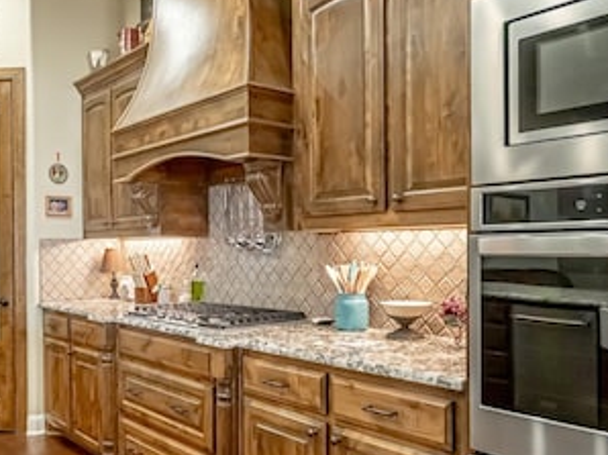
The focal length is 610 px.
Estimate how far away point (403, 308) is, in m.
2.498
